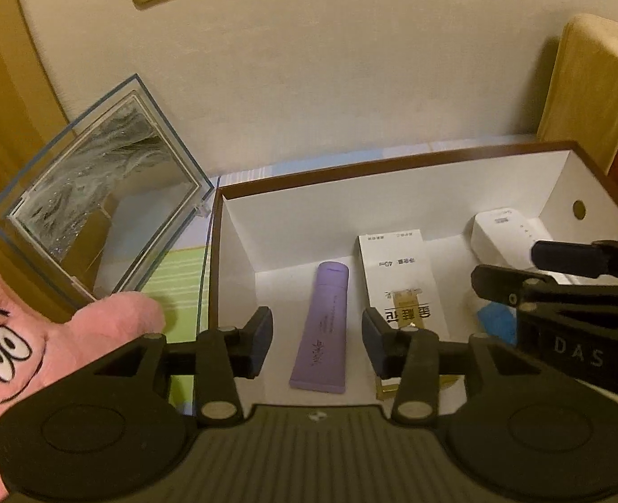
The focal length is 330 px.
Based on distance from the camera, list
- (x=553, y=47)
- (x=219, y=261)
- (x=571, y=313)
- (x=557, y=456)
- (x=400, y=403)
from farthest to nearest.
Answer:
(x=553, y=47) → (x=219, y=261) → (x=571, y=313) → (x=400, y=403) → (x=557, y=456)

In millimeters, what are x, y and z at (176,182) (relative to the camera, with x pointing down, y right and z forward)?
(-77, -152, 353)

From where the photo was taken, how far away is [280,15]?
279mm

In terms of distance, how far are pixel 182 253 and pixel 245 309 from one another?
5.46 inches

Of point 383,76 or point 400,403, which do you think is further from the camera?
point 383,76

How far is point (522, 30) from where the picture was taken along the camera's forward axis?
29.4 centimetres

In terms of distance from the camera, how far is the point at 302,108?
1.224 feet

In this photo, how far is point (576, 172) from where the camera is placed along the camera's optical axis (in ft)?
0.803

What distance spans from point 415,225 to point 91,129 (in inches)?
12.95

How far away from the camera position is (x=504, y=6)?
0.270 meters

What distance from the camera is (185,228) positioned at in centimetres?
37.6

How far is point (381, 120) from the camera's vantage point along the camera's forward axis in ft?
1.309

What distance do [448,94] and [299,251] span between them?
28.7 cm

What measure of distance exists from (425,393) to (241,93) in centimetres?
36.4

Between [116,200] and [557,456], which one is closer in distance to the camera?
[557,456]

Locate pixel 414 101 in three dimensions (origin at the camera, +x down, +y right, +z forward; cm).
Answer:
(-19.1, 13.4, 38.0)

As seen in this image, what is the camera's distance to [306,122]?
1.277ft
